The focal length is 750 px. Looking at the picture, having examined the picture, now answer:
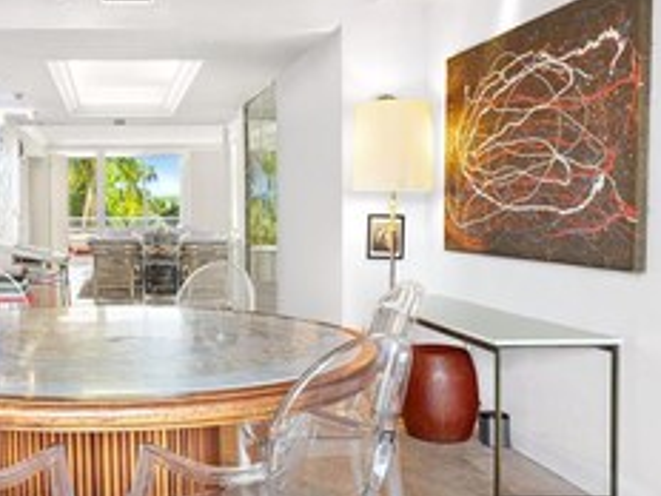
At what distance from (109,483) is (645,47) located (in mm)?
2382

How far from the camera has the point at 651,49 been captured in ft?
9.95

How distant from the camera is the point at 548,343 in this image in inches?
123

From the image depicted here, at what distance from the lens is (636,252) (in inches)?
122

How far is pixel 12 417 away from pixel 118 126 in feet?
32.9

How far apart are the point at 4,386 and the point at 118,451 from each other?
44cm

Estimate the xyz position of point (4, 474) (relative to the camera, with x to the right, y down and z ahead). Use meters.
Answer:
(-0.74, 0.52, 1.60)

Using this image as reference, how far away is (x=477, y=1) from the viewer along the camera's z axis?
4.16 meters

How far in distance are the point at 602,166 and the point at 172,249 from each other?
6.81 metres

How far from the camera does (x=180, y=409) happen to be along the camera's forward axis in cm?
158

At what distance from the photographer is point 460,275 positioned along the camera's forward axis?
4.42 meters

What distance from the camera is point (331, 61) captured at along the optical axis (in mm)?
4924

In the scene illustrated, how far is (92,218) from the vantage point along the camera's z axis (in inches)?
508

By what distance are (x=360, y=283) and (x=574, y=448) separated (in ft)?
5.22

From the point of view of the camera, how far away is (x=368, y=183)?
431 centimetres

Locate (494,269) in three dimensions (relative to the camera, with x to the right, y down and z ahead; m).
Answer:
(0.73, 0.09, 4.06)

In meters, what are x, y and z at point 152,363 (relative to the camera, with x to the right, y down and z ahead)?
(-0.46, 0.29, 1.89)

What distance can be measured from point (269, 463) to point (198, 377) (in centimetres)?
26
